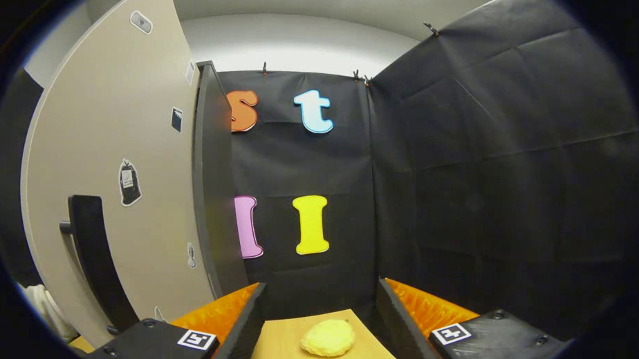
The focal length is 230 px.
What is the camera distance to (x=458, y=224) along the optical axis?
2.005ft

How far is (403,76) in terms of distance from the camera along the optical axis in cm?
81.9

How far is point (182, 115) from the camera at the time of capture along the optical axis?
0.323 m

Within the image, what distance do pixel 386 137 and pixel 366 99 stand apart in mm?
339

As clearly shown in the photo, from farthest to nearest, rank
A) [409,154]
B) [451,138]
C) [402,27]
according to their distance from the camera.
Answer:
[402,27] > [409,154] > [451,138]

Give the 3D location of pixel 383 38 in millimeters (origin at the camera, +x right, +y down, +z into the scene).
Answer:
(496, -1247, 1337)

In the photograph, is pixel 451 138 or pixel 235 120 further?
pixel 235 120

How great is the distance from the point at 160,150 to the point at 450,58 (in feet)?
2.829

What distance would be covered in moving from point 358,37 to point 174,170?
62.46 inches

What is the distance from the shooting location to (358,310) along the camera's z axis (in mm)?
1011

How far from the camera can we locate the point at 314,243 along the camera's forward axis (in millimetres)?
995

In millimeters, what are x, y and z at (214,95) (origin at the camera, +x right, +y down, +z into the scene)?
(-253, -232, 458)

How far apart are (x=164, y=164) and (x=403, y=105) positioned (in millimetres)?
896

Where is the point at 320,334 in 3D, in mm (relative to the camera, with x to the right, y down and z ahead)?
(4, 486, 471)

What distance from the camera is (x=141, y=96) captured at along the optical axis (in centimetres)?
18.5

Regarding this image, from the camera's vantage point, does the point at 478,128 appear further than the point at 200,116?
Yes

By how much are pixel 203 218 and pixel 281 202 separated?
613mm

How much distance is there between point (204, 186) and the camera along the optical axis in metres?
0.377

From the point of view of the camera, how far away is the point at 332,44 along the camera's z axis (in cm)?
119.5

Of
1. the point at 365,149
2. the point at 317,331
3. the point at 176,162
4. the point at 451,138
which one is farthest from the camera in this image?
the point at 365,149

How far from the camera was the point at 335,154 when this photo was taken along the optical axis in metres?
1.061

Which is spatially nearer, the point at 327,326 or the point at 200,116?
the point at 200,116

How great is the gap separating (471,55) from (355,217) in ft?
3.073
